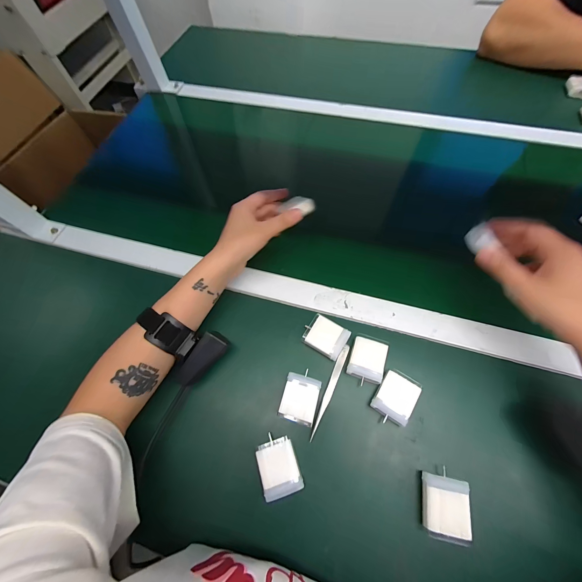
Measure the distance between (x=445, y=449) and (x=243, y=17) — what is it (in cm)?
167.9

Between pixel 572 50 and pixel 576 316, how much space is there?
0.695 meters

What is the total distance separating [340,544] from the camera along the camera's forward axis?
268mm

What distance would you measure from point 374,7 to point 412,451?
1.818 m

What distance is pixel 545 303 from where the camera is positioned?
264 mm

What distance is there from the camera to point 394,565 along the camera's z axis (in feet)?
0.844

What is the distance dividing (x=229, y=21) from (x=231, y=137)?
0.725 metres

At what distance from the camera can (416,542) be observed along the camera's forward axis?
0.864 feet

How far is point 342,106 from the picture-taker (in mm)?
599

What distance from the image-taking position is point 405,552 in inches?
10.26

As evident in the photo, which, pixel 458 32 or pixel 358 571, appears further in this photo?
pixel 458 32

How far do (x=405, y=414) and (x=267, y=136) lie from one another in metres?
1.992

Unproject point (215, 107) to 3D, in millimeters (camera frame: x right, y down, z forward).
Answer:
(-489, -1190, 1725)

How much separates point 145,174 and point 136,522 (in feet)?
2.458

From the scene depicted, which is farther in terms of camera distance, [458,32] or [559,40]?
[458,32]

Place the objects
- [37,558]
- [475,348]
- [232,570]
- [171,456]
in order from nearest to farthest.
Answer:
[37,558] < [232,570] < [171,456] < [475,348]

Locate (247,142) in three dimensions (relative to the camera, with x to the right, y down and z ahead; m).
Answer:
(-0.306, -1.055, 1.886)

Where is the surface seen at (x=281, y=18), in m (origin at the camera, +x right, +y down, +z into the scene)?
(-0.047, -1.290, 1.256)

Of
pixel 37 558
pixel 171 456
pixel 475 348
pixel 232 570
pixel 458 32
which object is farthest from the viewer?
pixel 458 32

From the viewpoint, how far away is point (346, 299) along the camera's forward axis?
0.378m

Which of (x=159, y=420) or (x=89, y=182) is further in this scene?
(x=89, y=182)

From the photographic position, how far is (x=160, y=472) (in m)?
0.295

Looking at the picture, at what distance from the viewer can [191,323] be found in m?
0.325
